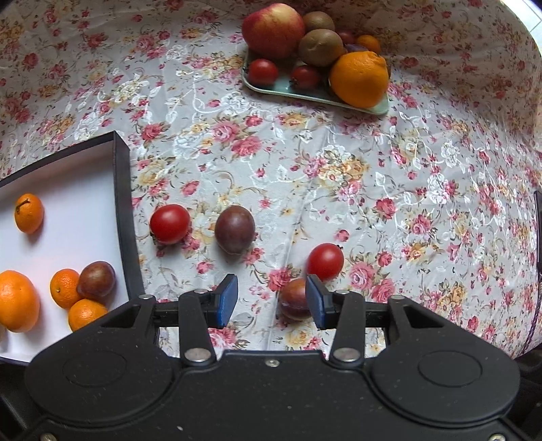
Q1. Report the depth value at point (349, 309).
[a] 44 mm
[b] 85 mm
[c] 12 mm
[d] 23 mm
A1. b

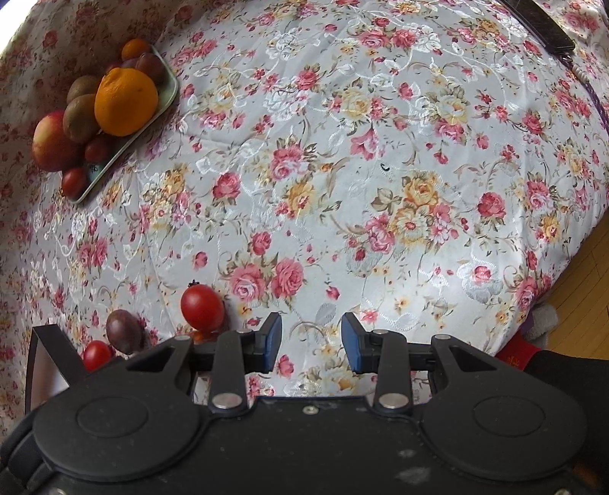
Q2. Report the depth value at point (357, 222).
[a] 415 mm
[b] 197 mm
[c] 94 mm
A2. b

